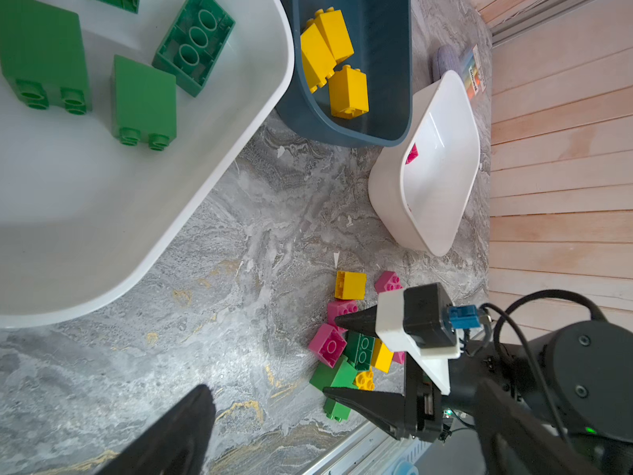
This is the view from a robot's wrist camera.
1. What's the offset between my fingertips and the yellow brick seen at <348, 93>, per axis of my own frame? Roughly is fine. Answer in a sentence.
In gripper coordinates, the offset from the fingertips to the yellow brick seen at <348, 93> is 0.01 m right, 0.10 m up and 0.26 m forward.
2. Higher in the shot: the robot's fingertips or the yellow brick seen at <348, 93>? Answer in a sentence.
The yellow brick seen at <348, 93> is higher in the shot.
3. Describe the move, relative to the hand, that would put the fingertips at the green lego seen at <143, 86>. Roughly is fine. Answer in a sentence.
Seen from the gripper's frame, the fingertips reach the green lego seen at <143, 86> by moving 0.12 m left, 0.10 m up and 0.13 m forward.
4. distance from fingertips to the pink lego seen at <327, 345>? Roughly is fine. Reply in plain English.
Straight-line range from the fingertips to the pink lego seen at <327, 345>: 0.21 m.
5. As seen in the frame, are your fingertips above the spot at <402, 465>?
Yes.
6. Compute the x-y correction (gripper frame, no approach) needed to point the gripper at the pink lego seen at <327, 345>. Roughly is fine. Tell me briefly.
It's 0.01 m left and 0.14 m down.
